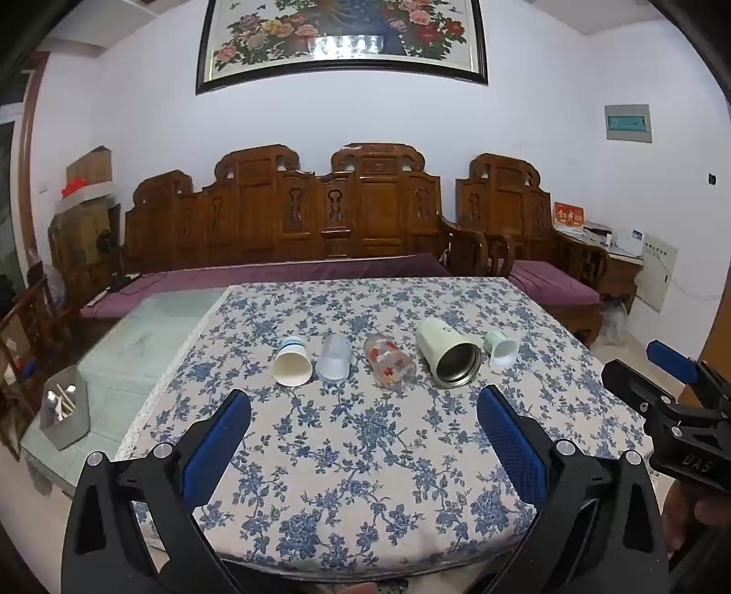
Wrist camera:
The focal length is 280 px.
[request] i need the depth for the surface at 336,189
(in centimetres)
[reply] 145.1 cm
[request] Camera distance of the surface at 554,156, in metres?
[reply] 1.391 m
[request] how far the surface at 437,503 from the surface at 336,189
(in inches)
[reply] 59.2 in
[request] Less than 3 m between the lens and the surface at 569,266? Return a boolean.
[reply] True
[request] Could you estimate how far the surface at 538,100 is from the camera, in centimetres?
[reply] 123.1 cm
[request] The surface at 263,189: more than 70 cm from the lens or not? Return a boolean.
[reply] True
